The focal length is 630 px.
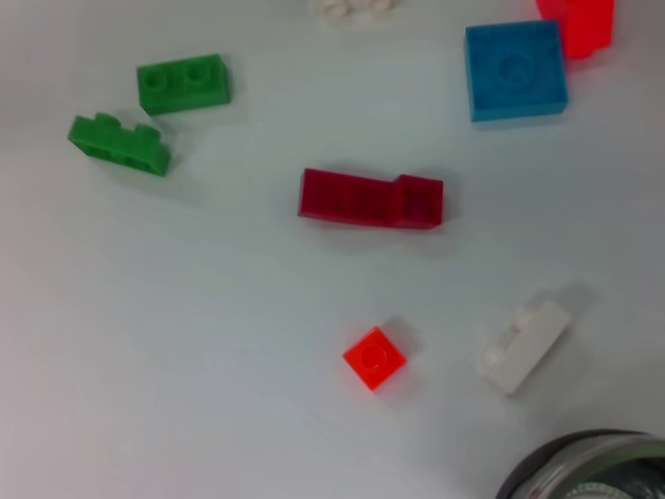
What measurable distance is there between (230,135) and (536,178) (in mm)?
113

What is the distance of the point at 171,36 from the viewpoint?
248 mm

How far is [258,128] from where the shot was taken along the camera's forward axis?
9.35 inches

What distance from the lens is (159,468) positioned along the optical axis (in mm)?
216

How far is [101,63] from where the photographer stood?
9.76 inches

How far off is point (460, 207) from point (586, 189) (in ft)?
0.143

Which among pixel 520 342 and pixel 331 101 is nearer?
pixel 520 342

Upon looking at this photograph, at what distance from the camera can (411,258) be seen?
22.3cm

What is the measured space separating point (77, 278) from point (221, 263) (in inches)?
2.10

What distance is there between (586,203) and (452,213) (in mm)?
46

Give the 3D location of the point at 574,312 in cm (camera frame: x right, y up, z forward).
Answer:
(8.0, -2.0, 21.5)

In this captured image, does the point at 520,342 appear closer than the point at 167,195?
Yes

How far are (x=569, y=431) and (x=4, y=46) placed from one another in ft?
0.840

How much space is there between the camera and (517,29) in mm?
224

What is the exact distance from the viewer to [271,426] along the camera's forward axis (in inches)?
8.49

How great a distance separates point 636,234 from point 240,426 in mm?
151

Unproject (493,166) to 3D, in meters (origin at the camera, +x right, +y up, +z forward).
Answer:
(0.055, 0.031, 0.227)

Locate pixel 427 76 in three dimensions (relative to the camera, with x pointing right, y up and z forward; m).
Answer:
(0.033, 0.065, 0.235)

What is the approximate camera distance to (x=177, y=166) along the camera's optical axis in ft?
0.777

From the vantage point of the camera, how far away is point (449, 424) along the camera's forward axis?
0.693 feet
